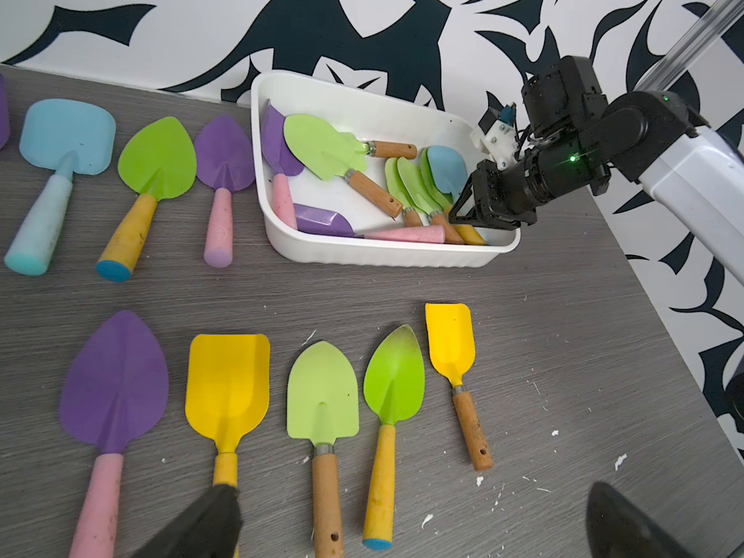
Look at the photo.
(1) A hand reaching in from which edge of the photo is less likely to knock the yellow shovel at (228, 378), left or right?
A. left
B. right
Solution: B.
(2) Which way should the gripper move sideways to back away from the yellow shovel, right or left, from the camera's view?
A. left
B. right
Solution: B.
